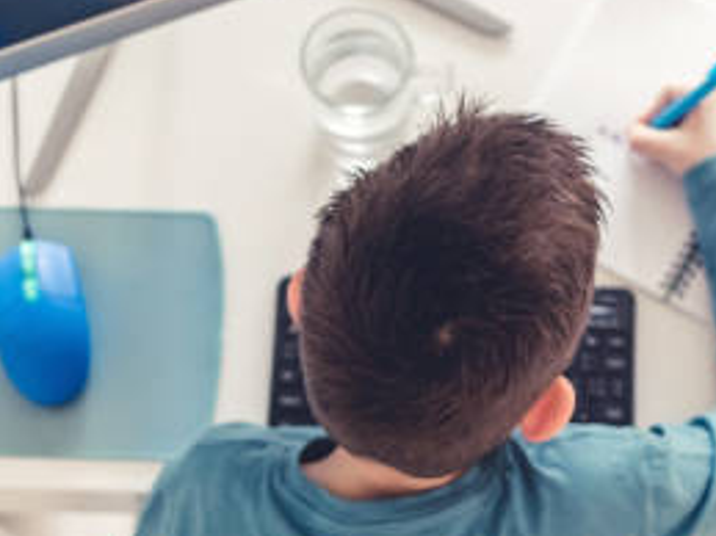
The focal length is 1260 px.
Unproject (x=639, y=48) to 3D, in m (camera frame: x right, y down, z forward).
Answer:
(0.21, -0.17, 0.95)

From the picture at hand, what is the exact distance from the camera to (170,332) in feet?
3.00

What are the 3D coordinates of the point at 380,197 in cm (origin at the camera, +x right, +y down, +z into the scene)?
(1, -3, 64)

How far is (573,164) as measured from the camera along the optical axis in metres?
0.68

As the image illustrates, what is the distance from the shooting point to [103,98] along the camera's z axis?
98cm

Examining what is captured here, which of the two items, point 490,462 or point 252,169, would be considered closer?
point 490,462

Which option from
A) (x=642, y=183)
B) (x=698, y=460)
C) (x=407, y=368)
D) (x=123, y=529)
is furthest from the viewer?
(x=123, y=529)

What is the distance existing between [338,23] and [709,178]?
29 cm

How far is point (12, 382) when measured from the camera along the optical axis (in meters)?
0.90

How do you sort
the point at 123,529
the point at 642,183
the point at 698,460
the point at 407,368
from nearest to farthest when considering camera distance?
the point at 407,368
the point at 698,460
the point at 642,183
the point at 123,529

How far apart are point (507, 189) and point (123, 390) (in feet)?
1.26

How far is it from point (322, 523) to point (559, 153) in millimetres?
239

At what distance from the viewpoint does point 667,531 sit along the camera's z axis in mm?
756

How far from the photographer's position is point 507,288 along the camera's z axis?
624 mm

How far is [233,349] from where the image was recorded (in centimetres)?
91

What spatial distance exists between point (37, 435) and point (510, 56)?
0.45 metres

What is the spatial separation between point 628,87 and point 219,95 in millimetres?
308

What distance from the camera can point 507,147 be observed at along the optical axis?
0.65m

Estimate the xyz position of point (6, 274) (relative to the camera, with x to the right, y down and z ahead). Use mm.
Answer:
(-238, 6, 886)

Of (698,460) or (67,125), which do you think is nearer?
(698,460)

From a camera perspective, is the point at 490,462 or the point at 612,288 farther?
the point at 612,288

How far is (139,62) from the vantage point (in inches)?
39.1

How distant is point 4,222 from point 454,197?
0.45 meters
